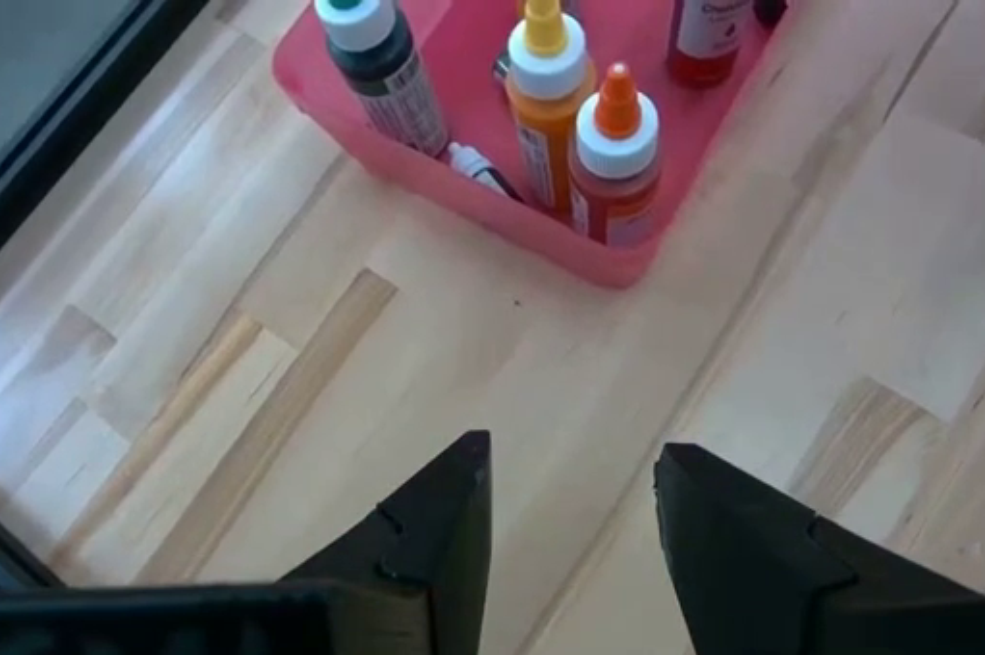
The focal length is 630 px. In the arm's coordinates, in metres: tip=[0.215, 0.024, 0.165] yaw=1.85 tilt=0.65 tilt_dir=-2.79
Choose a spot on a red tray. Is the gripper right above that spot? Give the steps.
Red tray: at (477, 112)
Going straight down, the gripper lands at: (571, 511)
Offset right in the picture ≈ -0.045 m
Offset up in the picture ≈ 0.200 m
Picture right, in the arm's axes = (cos(yaw), sin(yaw)) = (cos(1.85), sin(1.85)) = (-0.276, 0.961)
Picture up, in the arm's axes = (-sin(yaw), cos(yaw)) = (-0.961, -0.276)
Move = offset right * picture right + offset up * picture up = -0.045 * (-0.276, 0.961) + 0.200 * (-0.961, -0.276) = (-0.180, -0.098) m
New position = tip + move = (0.215, 0.024) + (-0.180, -0.098) = (0.035, -0.074) m
Length of the move = sqrt((-0.180)^2 + (-0.098)^2) = 0.205 m
Lined up (within 0.02 m)? 0.205 >= 0.02, so no
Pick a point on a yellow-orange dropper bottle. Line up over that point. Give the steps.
Yellow-orange dropper bottle: at (550, 78)
Going straight down, the gripper lands at: (571, 511)
Offset right in the picture ≈ -0.005 m
Offset up in the picture ≈ 0.139 m
Picture right, in the arm's axes = (cos(yaw), sin(yaw)) = (cos(1.85), sin(1.85)) = (-0.276, 0.961)
Picture up, in the arm's axes = (-sin(yaw), cos(yaw)) = (-0.961, -0.276)
Move = offset right * picture right + offset up * picture up = -0.005 * (-0.276, 0.961) + 0.139 * (-0.961, -0.276) = (-0.132, -0.043) m
New position = tip + move = (0.215, 0.024) + (-0.132, -0.043) = (0.083, -0.019) m
Length of the move = sqrt((-0.132)^2 + (-0.043)^2) = 0.139 m
Lined up before moving (within 0.02 m)? 0.139 >= 0.02, so no
